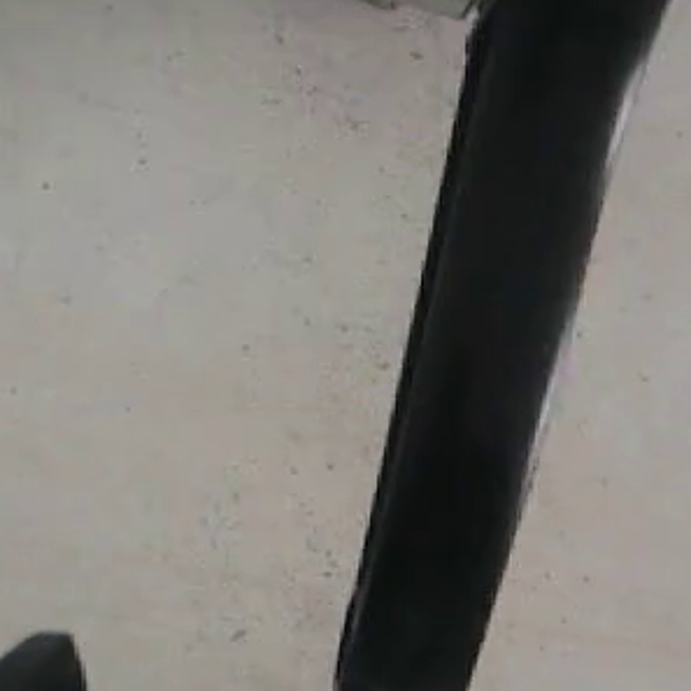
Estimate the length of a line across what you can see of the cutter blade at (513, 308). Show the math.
True size ≈ 1.3 cm
Edge pixels: (422, 281), (571, 325)
Size in the image = √((571 − 422)² + (325 − 281)²) = 155 px
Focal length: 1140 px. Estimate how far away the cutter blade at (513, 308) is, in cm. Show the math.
Depth = focal length × true size / size in the image = 1140 × 1.3 / 155 = 9.6 cm
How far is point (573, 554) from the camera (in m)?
0.22
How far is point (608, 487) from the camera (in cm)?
22.0
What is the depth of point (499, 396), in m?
0.10
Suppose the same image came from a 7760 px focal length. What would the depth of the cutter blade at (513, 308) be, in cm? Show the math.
Depth = focal length × true size / size in the image = 7760 × 1.3 / 155 = 65.1 cm
